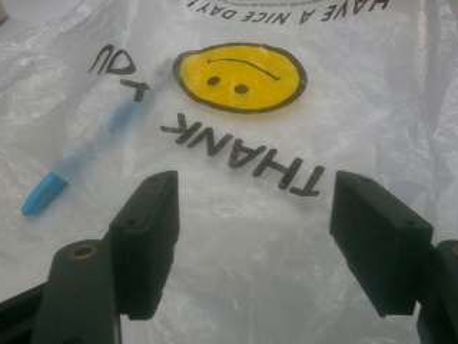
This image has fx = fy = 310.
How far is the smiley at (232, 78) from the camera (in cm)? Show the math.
Physical size ≈ 11.4 cm
Edges: (176, 78), (305, 78)
Apparent size = 305 − 176 = 129 px
Distance from the camera = focal length × physical size / apparent size = 310 × 11.4 / 129 = 27.4 cm
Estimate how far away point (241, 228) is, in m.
0.184
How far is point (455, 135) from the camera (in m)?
0.225
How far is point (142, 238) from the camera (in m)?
0.068
